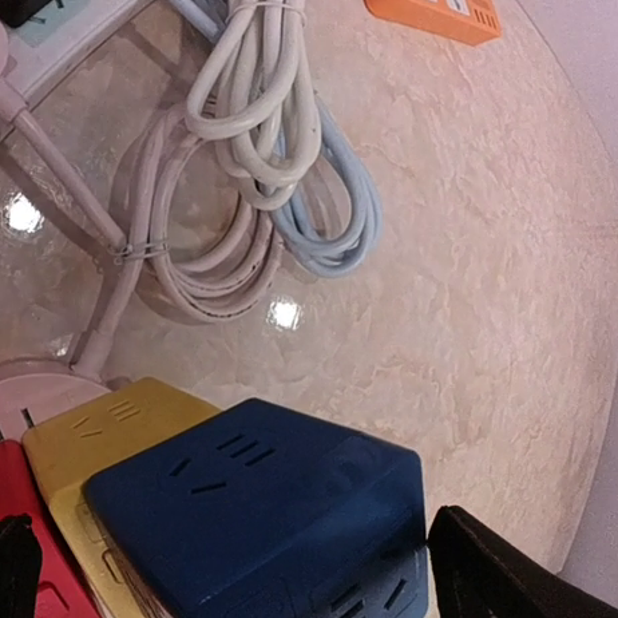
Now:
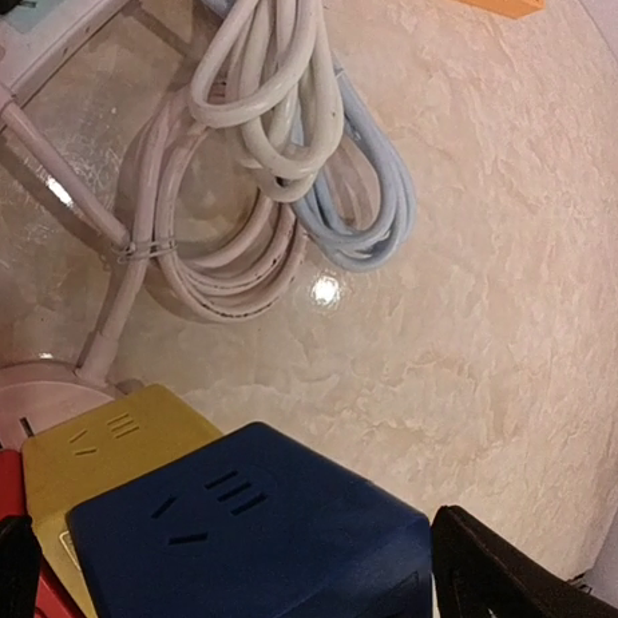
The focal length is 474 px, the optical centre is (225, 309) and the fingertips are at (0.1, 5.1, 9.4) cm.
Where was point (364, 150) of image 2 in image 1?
[335, 166]
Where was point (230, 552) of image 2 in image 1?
[252, 495]
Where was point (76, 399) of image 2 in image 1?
[76, 390]
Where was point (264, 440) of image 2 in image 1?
[263, 410]
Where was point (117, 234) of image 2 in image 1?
[115, 236]
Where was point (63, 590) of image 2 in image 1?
[74, 560]
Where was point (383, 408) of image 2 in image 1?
[354, 408]
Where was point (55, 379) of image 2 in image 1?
[54, 371]
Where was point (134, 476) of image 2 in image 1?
[146, 447]
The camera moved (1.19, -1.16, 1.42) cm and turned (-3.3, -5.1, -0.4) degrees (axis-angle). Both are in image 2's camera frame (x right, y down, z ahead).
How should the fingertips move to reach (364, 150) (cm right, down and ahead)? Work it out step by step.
Same point in image 1: (335, 166)
Lens distortion: too large to triangulate
Depth: about 20.3 cm
Right of the camera: about 6.4 cm
Down from the camera: about -7.3 cm
Offset = (right, down, depth) - fingertips = (6.4, -7.3, 20.3) - (0.1, 5.1, 9.4) = (6.3, -12.4, 10.9) cm
Is that point where the fingertips would close? no
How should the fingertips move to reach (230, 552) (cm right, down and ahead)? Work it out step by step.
Same point in image 1: (252, 495)
Lens distortion: too large to triangulate
Depth: about 7.7 cm
Right of the camera: about 0.1 cm
Down from the camera: about 4.3 cm
Offset = (right, down, depth) - fingertips = (0.1, 4.3, 7.7) - (0.1, 5.1, 9.4) = (0.0, -0.8, -1.7) cm
Is that point where the fingertips would close? maybe
